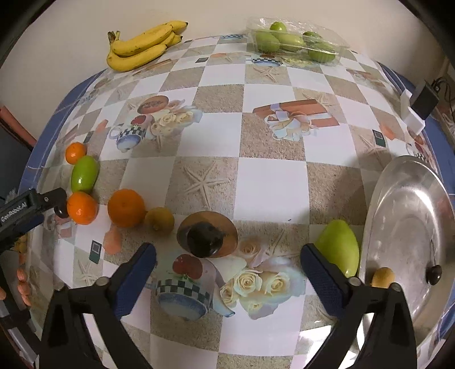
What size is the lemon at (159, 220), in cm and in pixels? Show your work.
Actual size ≈ 2.3 cm
Opposite edges: (153, 231), (168, 208)
Apparent size = √((168 − 153)² + (231 − 208)²) = 27 px
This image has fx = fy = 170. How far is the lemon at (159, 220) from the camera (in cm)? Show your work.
Distance from the camera = focal length × actual size ÷ apparent size = 170 × 2.3 ÷ 27 = 14.5 cm
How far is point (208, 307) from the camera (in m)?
0.12
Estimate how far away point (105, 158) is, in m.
0.20
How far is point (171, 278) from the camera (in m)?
0.13
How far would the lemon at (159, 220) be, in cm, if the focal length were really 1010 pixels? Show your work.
Distance from the camera = focal length × actual size ÷ apparent size = 1010 × 2.3 ÷ 27 = 86.0 cm
